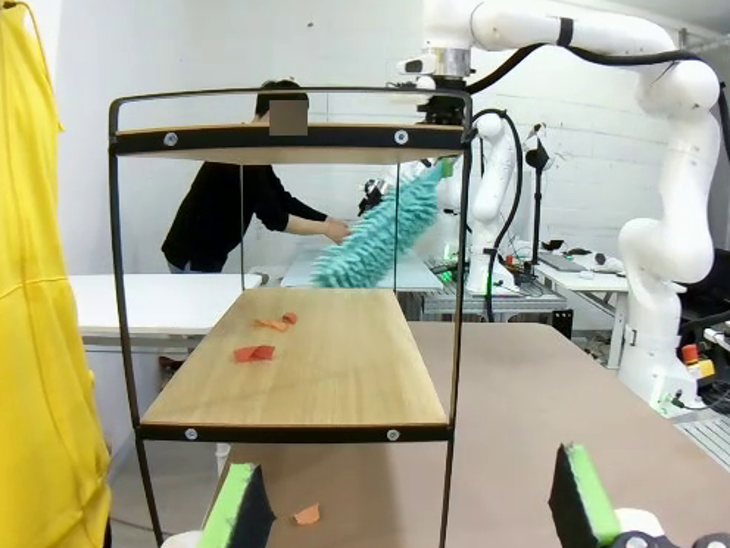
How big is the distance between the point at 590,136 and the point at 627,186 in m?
0.49

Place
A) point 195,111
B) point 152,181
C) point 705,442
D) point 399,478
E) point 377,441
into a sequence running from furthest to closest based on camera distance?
point 195,111 > point 152,181 > point 705,442 > point 399,478 > point 377,441

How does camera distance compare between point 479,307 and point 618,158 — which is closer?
point 479,307

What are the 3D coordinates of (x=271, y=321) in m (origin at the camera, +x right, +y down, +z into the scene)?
(-0.097, 0.048, 0.541)

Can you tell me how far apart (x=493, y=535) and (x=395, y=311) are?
0.26 m

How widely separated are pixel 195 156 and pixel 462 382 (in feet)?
1.97

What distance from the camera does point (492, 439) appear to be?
61.6 centimetres

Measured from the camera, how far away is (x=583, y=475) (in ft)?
0.40

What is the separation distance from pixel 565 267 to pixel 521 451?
2.00 meters

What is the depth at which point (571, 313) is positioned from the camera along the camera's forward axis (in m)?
2.07

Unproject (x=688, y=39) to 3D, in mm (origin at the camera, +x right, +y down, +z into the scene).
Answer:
(2545, -1950, 3438)

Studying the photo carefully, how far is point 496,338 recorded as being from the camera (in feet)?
3.38

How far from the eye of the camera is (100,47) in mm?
1971

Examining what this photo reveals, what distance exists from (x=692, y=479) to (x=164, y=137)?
0.62m

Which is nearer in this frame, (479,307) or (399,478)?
(399,478)

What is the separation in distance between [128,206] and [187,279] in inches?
47.48

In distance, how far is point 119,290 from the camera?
302mm

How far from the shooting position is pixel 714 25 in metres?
3.25

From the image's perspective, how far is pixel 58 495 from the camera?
1.414 feet

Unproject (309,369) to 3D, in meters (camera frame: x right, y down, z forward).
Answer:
(-0.044, 0.074, 0.410)

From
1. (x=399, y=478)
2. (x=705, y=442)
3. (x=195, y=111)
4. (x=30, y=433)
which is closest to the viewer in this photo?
(x=30, y=433)

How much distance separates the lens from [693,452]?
0.56 meters

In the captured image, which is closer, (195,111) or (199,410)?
(199,410)
